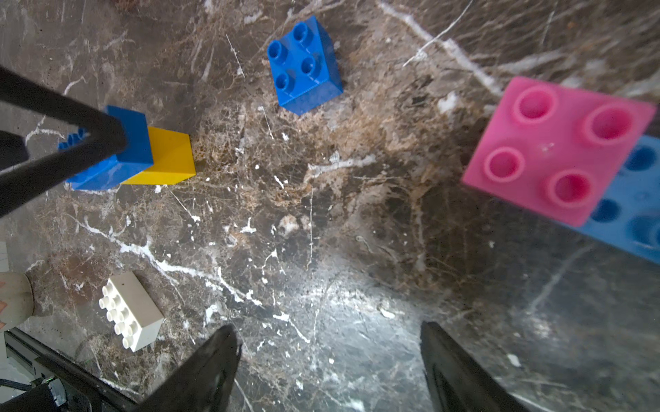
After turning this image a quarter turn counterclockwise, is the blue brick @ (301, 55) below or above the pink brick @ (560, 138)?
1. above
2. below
2. below
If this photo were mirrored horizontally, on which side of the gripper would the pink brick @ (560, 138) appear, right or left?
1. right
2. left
2. left
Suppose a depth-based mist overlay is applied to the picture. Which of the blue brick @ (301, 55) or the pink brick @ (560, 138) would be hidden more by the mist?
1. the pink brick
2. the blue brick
2. the blue brick
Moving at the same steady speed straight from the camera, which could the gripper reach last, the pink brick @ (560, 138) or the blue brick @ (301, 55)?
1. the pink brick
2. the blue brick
2. the blue brick
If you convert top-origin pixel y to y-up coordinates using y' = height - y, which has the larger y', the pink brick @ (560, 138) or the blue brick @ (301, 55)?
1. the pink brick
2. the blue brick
2. the blue brick
